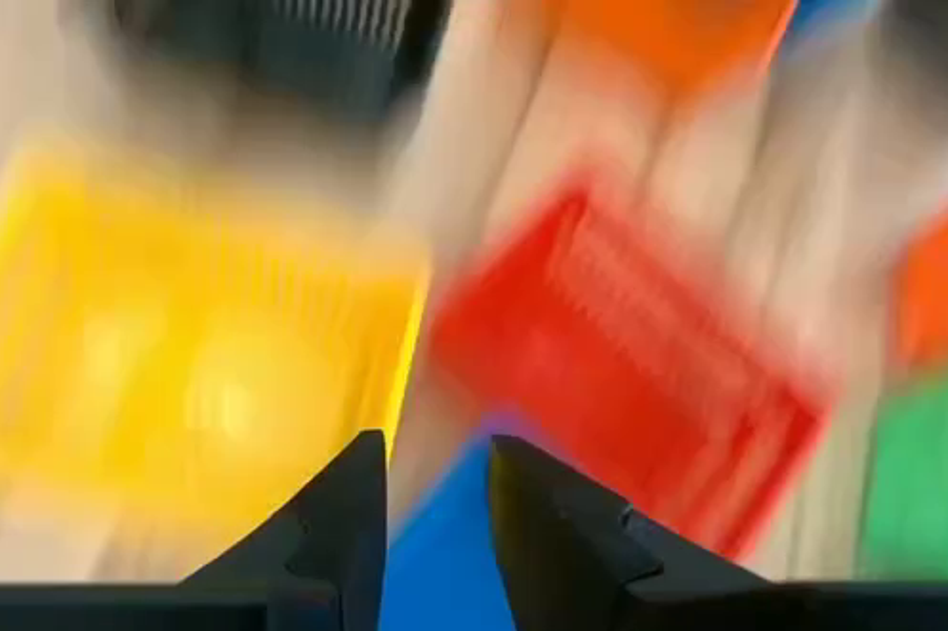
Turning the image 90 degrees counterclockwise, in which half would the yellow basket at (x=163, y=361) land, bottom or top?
bottom
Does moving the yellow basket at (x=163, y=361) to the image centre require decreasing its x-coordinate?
no
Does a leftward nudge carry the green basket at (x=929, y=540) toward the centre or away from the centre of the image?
toward the centre
